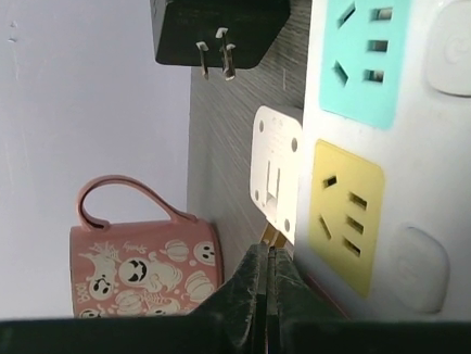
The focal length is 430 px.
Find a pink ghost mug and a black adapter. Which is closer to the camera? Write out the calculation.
Pink ghost mug: pixel (142, 267), depth ~ 33.3 cm
Black adapter: pixel (213, 21), depth ~ 20.3 cm
Depths: 20.3 < 33.3
Closer to the camera: black adapter
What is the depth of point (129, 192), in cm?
55.6
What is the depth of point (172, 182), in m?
0.568
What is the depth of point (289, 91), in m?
0.214
